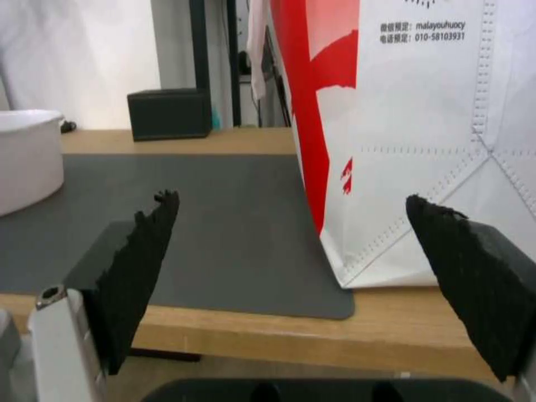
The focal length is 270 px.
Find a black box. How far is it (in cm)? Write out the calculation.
Location: (162, 113)
Edge pixels: (130, 116), (211, 111)
Size in the image = sqrt((211 - 130)^2 + (116 - 111)^2) = 81 px
Physical size ≈ 22.3 cm
Depth = focal length * physical size / size in the image = 270 * 22.3 / 81 = 74.3 cm
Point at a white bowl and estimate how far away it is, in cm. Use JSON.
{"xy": [30, 144], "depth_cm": 40.3}
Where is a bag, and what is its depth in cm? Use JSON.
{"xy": [412, 92], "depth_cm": 22.7}
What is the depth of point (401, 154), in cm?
23.9
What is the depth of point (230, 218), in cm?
42.0
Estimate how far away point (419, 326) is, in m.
0.257
